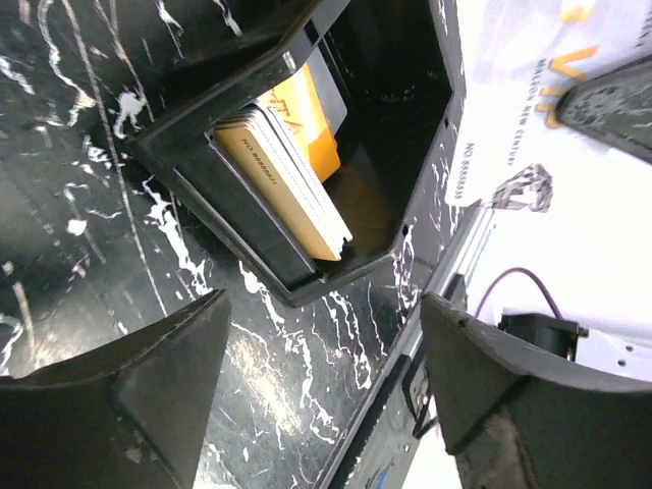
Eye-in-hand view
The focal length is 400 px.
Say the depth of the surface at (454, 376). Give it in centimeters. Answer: 10.8 cm.
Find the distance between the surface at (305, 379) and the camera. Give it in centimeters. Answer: 28.5 cm.
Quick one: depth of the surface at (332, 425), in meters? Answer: 0.321 m.
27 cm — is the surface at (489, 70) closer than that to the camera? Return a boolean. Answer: True
